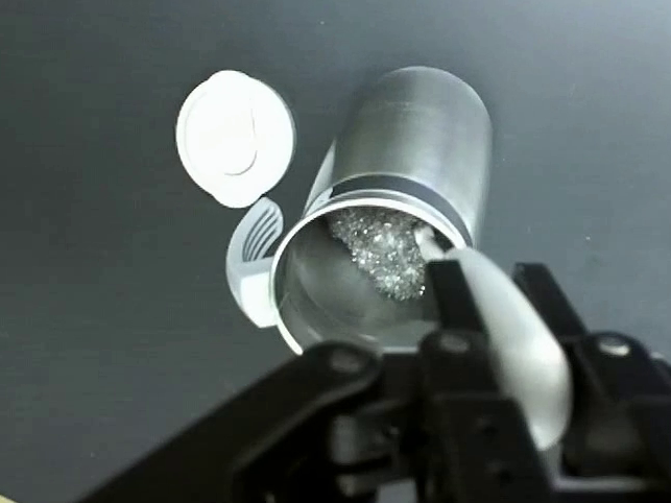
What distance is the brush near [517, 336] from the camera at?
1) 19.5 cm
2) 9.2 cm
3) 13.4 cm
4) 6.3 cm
3)
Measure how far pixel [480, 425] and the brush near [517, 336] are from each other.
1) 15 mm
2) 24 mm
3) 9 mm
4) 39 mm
4)
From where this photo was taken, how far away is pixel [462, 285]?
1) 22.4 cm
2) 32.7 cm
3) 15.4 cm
3)
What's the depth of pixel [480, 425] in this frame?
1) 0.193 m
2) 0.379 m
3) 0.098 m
3)
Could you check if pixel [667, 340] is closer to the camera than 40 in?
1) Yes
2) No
1)
